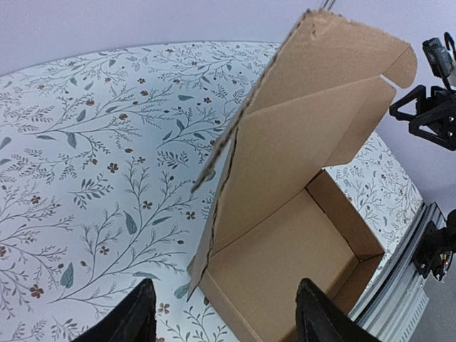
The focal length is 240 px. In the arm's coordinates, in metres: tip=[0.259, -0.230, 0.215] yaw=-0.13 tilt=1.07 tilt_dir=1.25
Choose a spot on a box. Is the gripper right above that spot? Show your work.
Box: at (282, 226)
Spot straight below the gripper: (170, 305)
Offset right in the image ≈ 0.162 m
Offset up in the image ≈ 0.125 m
Image right, in the arm's axes = (cos(yaw), sin(yaw)) = (cos(-0.13), sin(-0.13)) = (0.992, -0.130)
Image up, in the arm's axes = (-sin(yaw), cos(yaw)) = (0.130, 0.992)
Move = offset right · image right + offset up · image up = 0.162 · (0.992, -0.130) + 0.125 · (0.130, 0.992) = (0.177, 0.103) m
New position = tip + move = (0.259, -0.230) + (0.177, 0.103) = (0.436, -0.127) m
Length of the move = √(0.177² + 0.103²) = 0.205 m
Lined up (within 0.02 m)? 0.205 ≥ 0.02, so no
